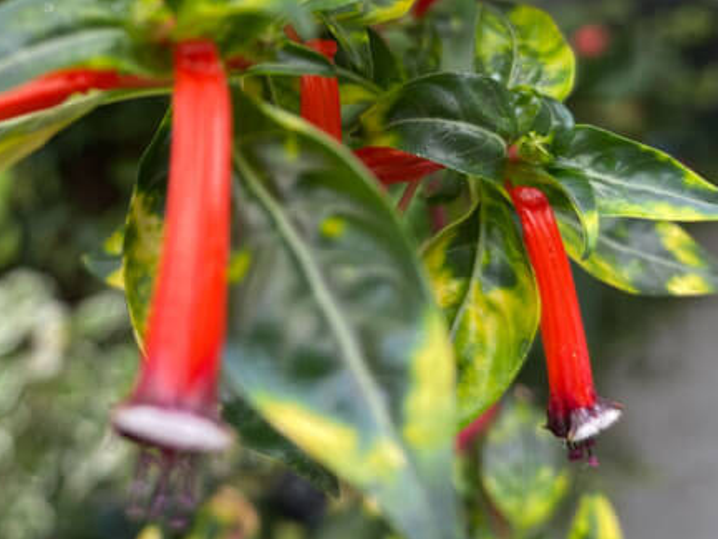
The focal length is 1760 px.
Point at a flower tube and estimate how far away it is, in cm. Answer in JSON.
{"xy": [189, 269], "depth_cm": 10.9}
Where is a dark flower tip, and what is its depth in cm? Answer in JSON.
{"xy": [582, 427], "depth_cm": 13.0}
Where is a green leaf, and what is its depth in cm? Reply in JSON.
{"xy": [340, 332], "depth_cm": 11.0}
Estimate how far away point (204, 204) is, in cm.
11.0
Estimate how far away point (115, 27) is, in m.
0.116
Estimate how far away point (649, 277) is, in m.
0.148
